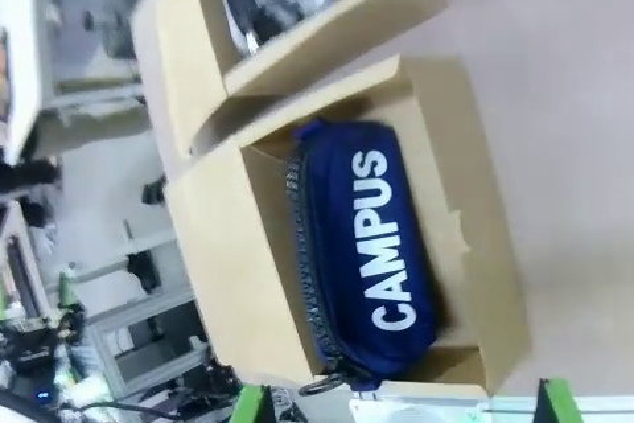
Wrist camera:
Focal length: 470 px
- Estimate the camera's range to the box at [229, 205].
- 0.434 metres
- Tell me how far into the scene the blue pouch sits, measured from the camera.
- 0.382 metres
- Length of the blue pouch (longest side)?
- 0.213 metres
